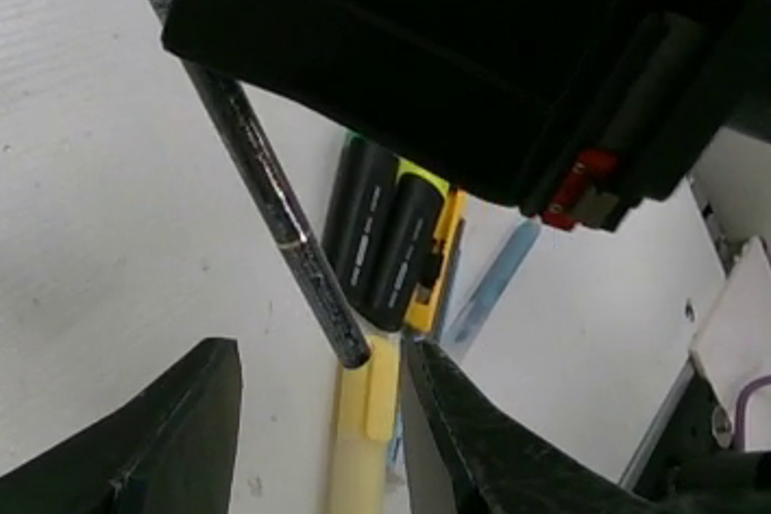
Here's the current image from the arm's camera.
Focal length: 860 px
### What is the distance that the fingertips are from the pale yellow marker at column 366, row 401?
20.5 cm

